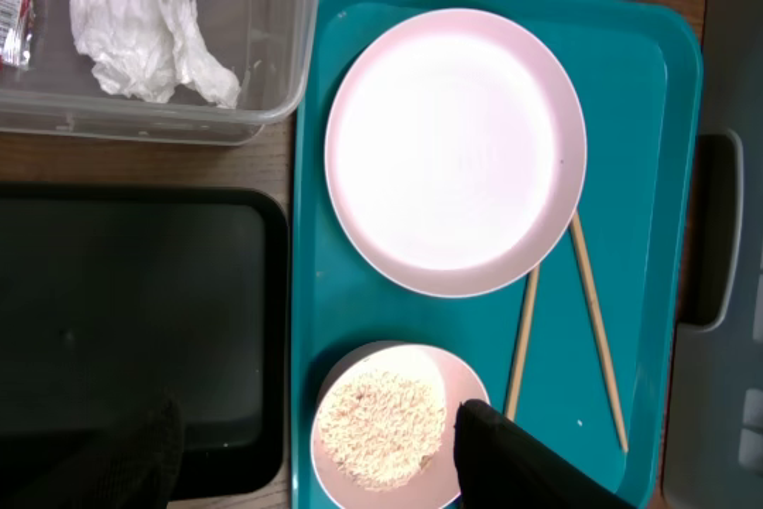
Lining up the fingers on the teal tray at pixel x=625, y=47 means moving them 22.8 centimeters right and 6.3 centimeters up.
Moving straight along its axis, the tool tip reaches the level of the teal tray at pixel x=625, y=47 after 30.5 centimeters.
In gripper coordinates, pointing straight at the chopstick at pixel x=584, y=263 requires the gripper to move down.
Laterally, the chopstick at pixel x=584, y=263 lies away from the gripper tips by 20.1 centimeters right.
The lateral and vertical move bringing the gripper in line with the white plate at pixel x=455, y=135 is 9.3 centimeters right and 0.8 centimeters up.
